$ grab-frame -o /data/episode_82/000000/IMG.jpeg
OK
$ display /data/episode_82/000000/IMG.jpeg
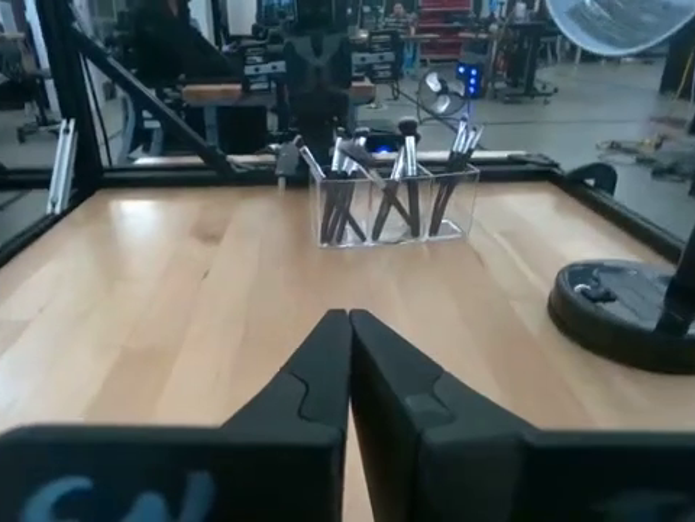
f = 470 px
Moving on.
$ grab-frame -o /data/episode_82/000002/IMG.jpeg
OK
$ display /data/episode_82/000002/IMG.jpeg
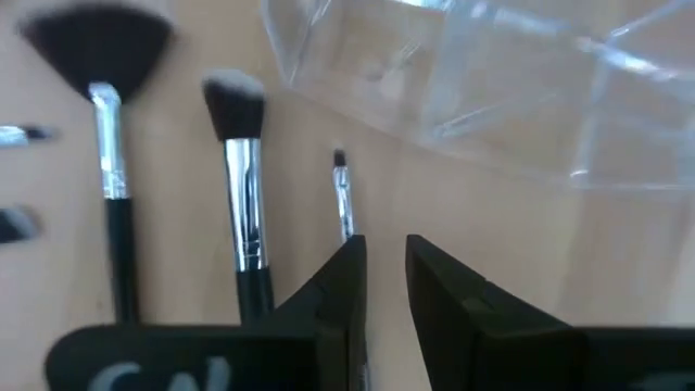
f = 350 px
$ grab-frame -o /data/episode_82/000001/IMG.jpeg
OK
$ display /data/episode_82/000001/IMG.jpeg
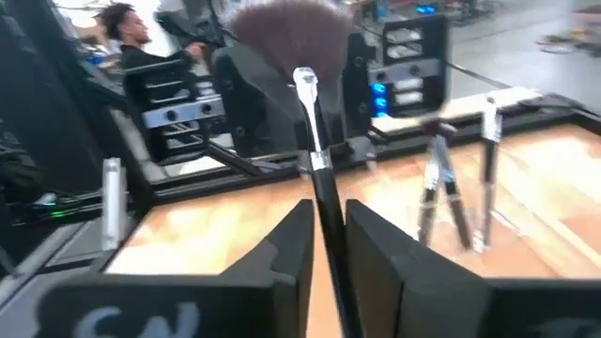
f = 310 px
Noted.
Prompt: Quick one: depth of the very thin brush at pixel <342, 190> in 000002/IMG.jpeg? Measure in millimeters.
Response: 135

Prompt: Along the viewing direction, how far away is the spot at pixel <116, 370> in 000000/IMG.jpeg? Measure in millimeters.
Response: 334

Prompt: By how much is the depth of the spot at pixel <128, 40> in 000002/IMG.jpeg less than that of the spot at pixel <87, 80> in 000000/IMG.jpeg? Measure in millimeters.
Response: 519

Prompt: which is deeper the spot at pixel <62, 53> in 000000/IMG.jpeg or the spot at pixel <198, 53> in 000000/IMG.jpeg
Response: spot at pixel <198, 53> in 000000/IMG.jpeg

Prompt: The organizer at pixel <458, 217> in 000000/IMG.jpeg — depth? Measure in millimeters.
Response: 585

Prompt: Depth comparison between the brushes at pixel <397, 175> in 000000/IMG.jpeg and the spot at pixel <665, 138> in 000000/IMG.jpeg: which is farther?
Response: spot at pixel <665, 138> in 000000/IMG.jpeg

